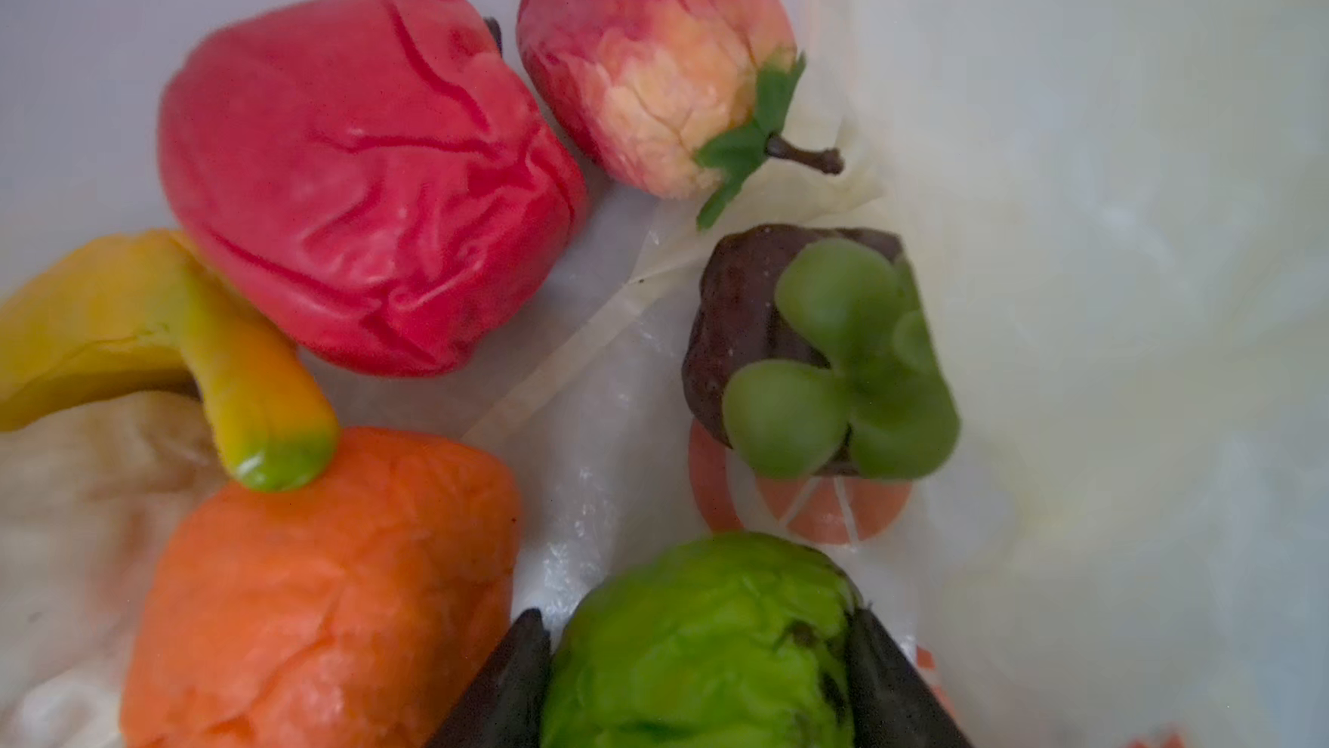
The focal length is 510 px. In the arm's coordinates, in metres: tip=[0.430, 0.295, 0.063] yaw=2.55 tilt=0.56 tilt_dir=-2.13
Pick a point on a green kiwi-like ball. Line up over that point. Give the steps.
Green kiwi-like ball: at (699, 656)
Going straight down, the gripper lands at: (707, 630)
Offset right in the image ≈ -0.001 m
Offset up in the image ≈ 0.008 m (as if seen from straight overhead; perspective puts the point's pixel below the landing spot)
Image right, in the arm's axes = (cos(yaw), sin(yaw)) = (cos(2.55), sin(2.55)) = (-0.830, 0.558)
Image up, in the arm's axes = (-sin(yaw), cos(yaw)) = (-0.558, -0.830)
Move = offset right × image right + offset up × image up = -0.001 × (-0.830, 0.558) + 0.008 × (-0.558, -0.830) = (-0.004, -0.007) m
Target = tip + move = (0.430, 0.295) + (-0.004, -0.007) = (0.426, 0.288) m
Length of the move = √((-0.004)² + (-0.007)²) = 0.008 m
Lined up before the move (within 0.02 m)? 0.008 < 0.02, so yes
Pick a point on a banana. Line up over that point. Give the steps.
Banana: at (155, 326)
Going straight down, the gripper lands at: (707, 630)
Offset right in the image ≈ -0.107 m
Offset up in the image ≈ 0.052 m
Image right, in the arm's axes = (cos(yaw), sin(yaw)) = (cos(2.55), sin(2.55)) = (-0.830, 0.558)
Image up, in the arm's axes = (-sin(yaw), cos(yaw)) = (-0.558, -0.830)
Move = offset right × image right + offset up × image up = -0.107 × (-0.830, 0.558) + 0.052 × (-0.558, -0.830) = (0.060, -0.103) m
Target = tip + move = (0.430, 0.295) + (0.060, -0.103) = (0.490, 0.192) m
Length of the move = √(0.060² + (-0.103)²) = 0.119 m
Lined up before the move (within 0.02 m)? 0.119 ≥ 0.02, so no
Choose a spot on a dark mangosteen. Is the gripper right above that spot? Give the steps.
Dark mangosteen: at (746, 317)
Going straight down, the gripper lands at: (707, 630)
Offset right in the image ≈ 0.007 m
Offset up in the image ≈ 0.054 m
Image right, in the arm's axes = (cos(yaw), sin(yaw)) = (cos(2.55), sin(2.55)) = (-0.830, 0.558)
Image up, in the arm's axes = (-sin(yaw), cos(yaw)) = (-0.558, -0.830)
Move = offset right × image right + offset up × image up = 0.007 × (-0.830, 0.558) + 0.054 × (-0.558, -0.830) = (-0.036, -0.041) m
Target = tip + move = (0.430, 0.295) + (-0.036, -0.041) = (0.394, 0.254) m
Length of the move = √((-0.036)² + (-0.041)²) = 0.055 m
Lined up (within 0.02 m)? 0.055 ≥ 0.02, so no
